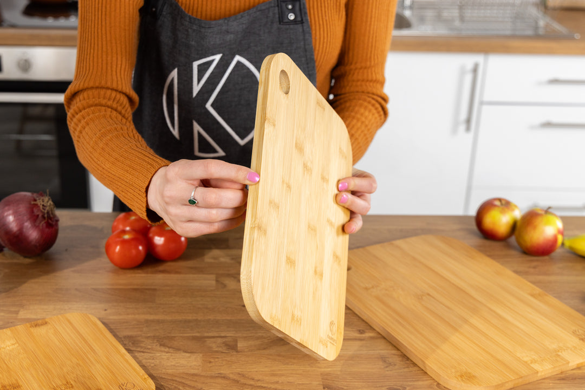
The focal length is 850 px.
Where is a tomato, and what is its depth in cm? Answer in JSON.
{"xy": [126, 248], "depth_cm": 118.0}
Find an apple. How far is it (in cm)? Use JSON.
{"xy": [539, 232], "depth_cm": 126.5}
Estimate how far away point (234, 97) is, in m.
1.348
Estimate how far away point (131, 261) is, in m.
1.189
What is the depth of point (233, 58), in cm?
132.1
